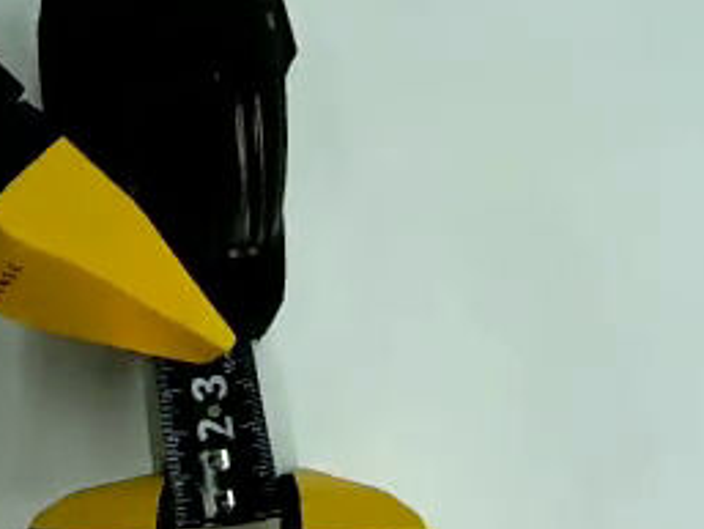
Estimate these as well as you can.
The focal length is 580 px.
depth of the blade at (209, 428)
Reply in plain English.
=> Looking through the camera, the blade at (209, 428) is about 11.5 cm away.
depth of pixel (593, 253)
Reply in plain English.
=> Looking through the camera, pixel (593, 253) is about 17.2 cm away.
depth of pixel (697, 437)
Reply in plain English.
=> Looking through the camera, pixel (697, 437) is about 15.3 cm away.
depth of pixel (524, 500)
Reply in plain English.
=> Looking through the camera, pixel (524, 500) is about 13.8 cm away.
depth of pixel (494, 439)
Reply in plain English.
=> Looking through the camera, pixel (494, 439) is about 14.4 cm away.
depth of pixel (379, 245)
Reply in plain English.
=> Looking through the camera, pixel (379, 245) is about 16.2 cm away.
